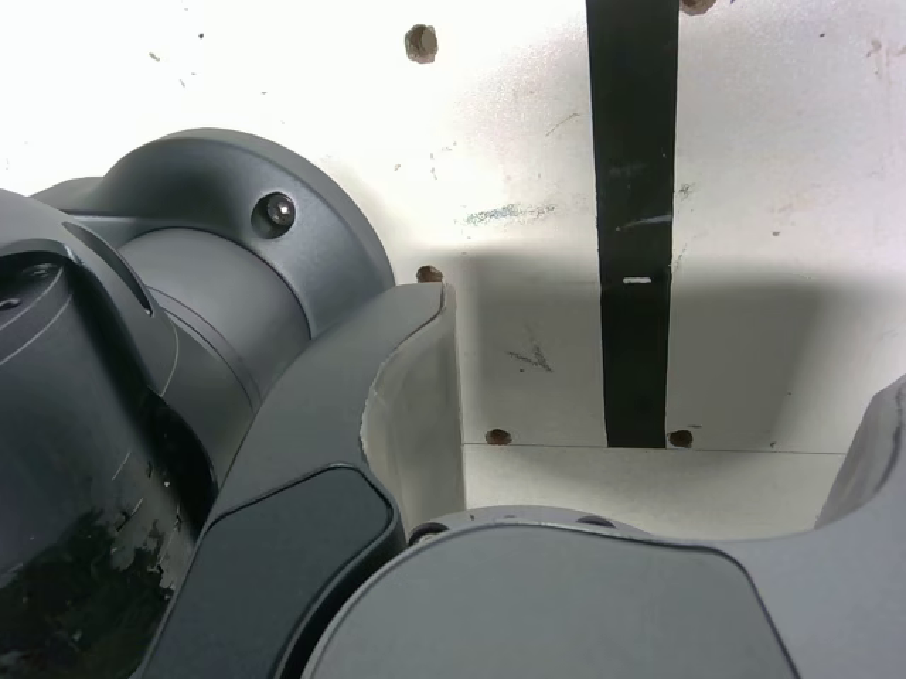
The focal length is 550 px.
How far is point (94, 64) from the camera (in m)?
0.158
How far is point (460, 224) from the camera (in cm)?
16.3
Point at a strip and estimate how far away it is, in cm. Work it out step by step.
Location: (633, 214)
Edge pixels: (596, 224), (673, 224)
Size in pixels = 673 - 596 = 77 px
Physical size: about 2.0 cm
Depth = focal length * physical size / size in pixels = 550 * 2.0 / 77 = 14.3 cm
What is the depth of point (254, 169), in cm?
15.4
